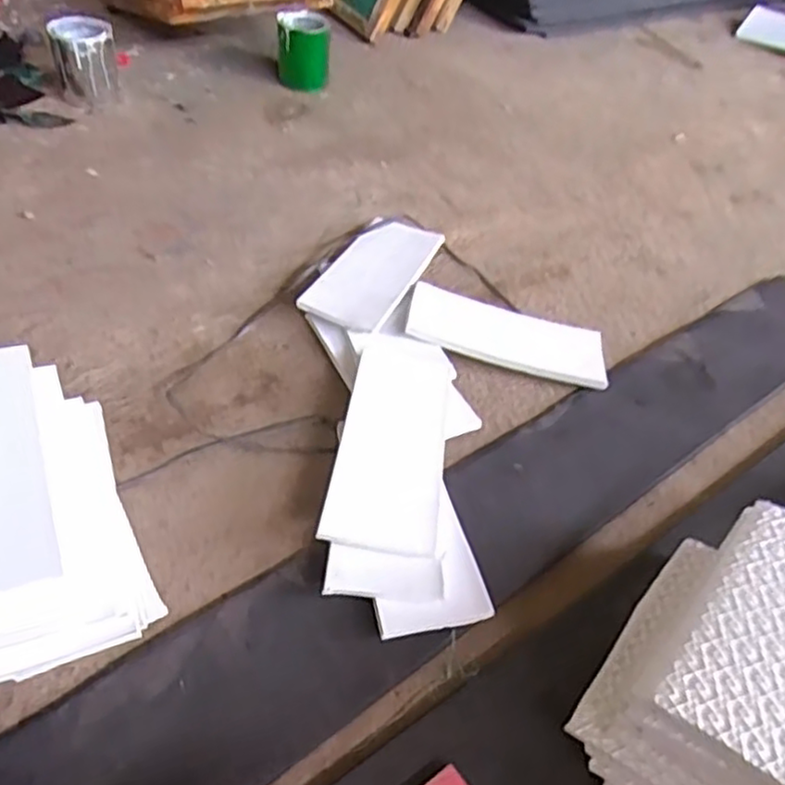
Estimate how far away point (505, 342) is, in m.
0.984
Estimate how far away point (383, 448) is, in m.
0.817
